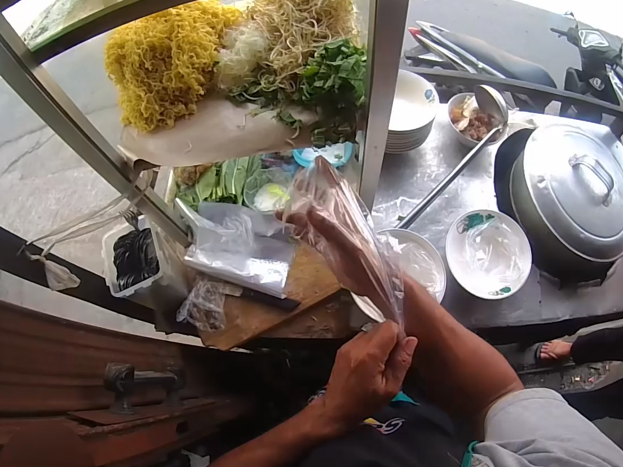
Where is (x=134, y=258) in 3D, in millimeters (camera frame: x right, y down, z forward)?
(-293, 39, 521)

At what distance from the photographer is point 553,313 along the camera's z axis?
593mm

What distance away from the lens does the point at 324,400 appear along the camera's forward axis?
0.373m

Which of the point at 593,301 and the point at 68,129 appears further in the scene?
the point at 593,301

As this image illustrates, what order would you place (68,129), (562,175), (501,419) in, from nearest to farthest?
(501,419), (68,129), (562,175)

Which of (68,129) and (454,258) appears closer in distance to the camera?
(68,129)

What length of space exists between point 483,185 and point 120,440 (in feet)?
2.615

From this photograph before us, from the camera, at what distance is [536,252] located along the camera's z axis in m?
0.610

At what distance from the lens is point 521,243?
57.5 centimetres

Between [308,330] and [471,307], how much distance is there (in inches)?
12.32

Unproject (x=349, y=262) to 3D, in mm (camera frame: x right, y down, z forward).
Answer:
(40, 30, 360)

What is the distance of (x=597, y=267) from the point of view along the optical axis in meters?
0.597

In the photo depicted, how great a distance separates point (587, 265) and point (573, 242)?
5.19 inches

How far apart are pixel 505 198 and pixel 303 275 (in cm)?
48.3

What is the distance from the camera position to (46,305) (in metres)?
1.819

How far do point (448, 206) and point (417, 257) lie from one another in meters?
0.176

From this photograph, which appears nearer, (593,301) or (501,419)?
(501,419)

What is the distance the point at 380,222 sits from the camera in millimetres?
704

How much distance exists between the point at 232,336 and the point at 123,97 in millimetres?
455

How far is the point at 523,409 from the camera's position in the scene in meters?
0.278

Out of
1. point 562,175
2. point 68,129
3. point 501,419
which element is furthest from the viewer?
point 562,175

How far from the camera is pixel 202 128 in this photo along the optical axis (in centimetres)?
45.5

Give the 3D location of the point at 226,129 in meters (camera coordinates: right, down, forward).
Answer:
(-0.114, -0.142, 0.447)
